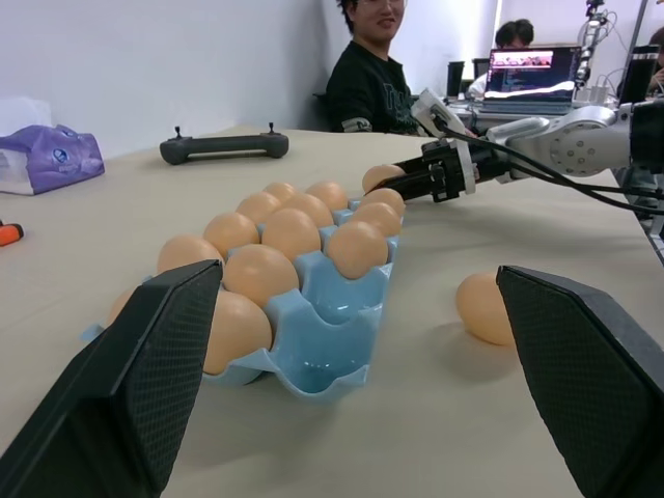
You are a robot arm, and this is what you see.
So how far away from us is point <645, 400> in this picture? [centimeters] 5.8 centimeters.
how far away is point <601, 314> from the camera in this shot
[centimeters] 7.0 centimeters.
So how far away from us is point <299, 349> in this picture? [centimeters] 19.6 centimeters.
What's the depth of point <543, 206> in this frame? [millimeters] 445 millimeters.
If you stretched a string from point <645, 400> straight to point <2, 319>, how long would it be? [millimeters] 325 millimeters.
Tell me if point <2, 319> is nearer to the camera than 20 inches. Yes.
